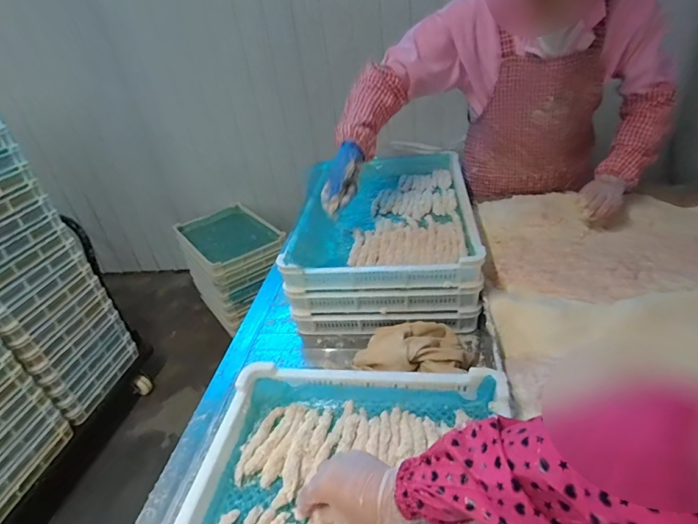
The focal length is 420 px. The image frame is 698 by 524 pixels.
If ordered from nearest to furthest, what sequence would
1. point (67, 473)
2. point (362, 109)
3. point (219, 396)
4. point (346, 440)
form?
point (346, 440)
point (219, 396)
point (362, 109)
point (67, 473)

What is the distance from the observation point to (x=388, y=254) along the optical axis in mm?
871

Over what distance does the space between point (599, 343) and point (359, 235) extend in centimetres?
52.1

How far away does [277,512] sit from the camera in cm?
50.1

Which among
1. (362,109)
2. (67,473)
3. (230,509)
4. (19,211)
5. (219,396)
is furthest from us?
(67,473)

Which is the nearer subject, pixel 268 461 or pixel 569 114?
pixel 268 461

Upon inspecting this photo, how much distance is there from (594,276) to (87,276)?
1.773 meters

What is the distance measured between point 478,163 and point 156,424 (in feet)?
5.618

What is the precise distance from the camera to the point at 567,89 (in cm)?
97.5

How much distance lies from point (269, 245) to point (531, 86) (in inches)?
55.28

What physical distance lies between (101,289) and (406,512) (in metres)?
1.755

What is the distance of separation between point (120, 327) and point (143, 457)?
1.826 ft

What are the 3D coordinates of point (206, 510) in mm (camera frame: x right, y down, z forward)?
(-174, 305, 506)

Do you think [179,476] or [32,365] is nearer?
[179,476]

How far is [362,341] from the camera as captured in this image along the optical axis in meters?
0.863

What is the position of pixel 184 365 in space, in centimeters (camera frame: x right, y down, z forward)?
(-83.6, 52.6, 212.0)

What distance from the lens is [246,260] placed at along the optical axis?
2.030m

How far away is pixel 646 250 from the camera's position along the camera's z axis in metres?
0.863

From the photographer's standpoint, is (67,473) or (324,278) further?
(67,473)

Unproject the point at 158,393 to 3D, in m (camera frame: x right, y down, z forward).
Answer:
(-0.910, 0.631, 1.991)

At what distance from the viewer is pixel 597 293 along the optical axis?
2.478 ft

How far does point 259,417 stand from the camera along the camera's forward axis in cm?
62.8

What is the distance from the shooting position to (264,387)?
65.0 cm
